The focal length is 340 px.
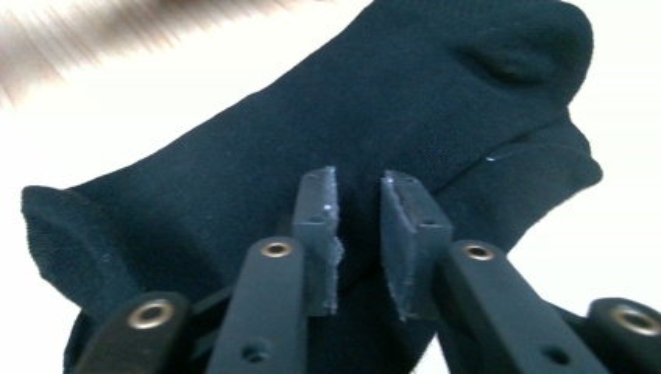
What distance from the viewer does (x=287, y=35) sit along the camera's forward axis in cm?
15.9

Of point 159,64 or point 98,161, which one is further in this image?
point 159,64

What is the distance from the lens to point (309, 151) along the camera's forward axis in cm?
11.7

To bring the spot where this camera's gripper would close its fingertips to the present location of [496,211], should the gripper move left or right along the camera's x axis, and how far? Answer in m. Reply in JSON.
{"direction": "right", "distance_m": 0.042}

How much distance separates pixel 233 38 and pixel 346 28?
0.053 m

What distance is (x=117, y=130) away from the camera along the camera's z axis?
0.134 m

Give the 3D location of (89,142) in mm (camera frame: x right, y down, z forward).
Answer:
(-94, -17, 131)

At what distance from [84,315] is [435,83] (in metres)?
0.136

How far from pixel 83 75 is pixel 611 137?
221mm

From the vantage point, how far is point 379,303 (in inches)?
3.78

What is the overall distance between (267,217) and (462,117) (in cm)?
7.7

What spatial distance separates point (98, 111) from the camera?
13.9 cm

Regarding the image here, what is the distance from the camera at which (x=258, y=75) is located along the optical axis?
0.482ft

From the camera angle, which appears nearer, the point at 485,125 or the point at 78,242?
the point at 78,242

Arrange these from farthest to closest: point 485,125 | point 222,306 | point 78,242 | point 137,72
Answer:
point 137,72, point 485,125, point 78,242, point 222,306

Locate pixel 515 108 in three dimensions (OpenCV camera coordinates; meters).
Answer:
(0.069, -0.029, 0.126)

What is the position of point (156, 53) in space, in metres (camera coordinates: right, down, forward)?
(-0.079, -0.061, 0.154)

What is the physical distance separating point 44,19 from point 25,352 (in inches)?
6.19

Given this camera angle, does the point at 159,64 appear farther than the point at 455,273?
Yes

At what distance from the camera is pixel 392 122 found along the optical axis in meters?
0.122

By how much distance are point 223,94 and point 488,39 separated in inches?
4.30

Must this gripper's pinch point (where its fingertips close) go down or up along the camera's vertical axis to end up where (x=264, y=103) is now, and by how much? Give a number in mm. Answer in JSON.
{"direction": "up", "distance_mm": 38}

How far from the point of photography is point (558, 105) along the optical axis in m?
0.130

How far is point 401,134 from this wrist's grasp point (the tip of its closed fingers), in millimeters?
30

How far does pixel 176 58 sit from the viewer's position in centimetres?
15.3

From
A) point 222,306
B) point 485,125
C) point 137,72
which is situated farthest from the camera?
point 137,72

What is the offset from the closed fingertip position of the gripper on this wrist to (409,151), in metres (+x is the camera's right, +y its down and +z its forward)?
(0.018, -0.018, 0.001)
